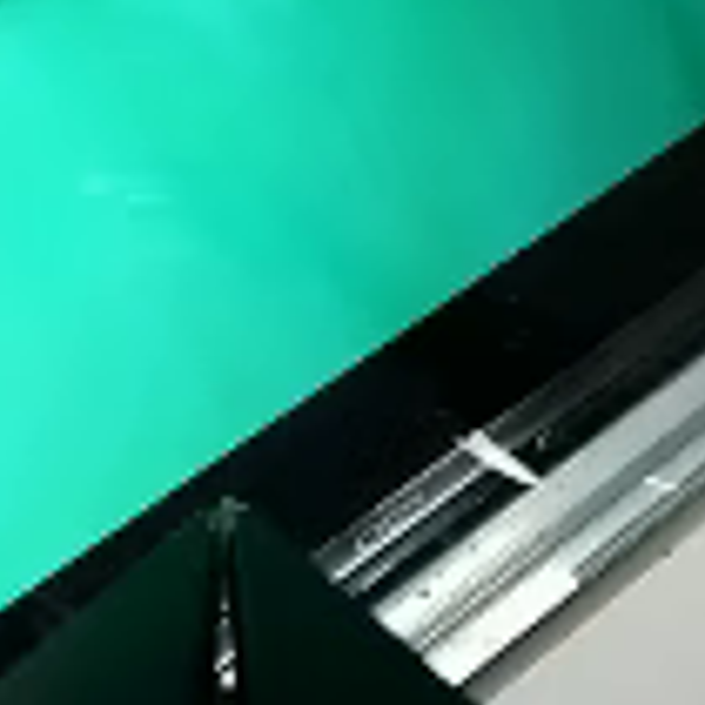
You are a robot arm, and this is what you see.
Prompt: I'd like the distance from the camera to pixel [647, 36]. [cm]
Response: 52.2 cm

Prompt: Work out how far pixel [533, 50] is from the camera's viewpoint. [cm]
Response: 50.2 cm

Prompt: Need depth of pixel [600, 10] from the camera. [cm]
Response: 51.2 cm

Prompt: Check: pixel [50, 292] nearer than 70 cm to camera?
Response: yep

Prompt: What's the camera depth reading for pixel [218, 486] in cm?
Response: 46.2 cm

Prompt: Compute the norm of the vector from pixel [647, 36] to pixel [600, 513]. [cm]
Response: 15.2 cm

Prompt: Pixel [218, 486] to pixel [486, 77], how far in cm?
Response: 14.9 cm

